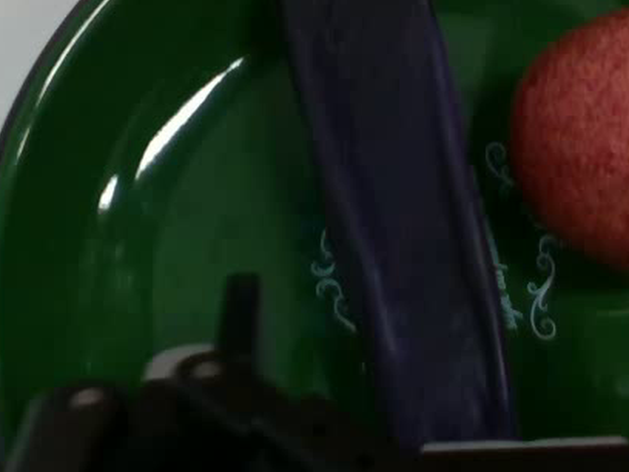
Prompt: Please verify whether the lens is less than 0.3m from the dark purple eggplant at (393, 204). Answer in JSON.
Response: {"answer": true}

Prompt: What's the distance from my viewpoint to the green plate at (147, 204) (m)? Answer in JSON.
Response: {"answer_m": 0.236}

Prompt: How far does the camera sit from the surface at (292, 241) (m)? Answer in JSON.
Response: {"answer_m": 0.234}

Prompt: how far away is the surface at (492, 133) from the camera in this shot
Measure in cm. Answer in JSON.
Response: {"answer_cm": 23.7}

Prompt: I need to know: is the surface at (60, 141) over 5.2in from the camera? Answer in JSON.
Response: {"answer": true}

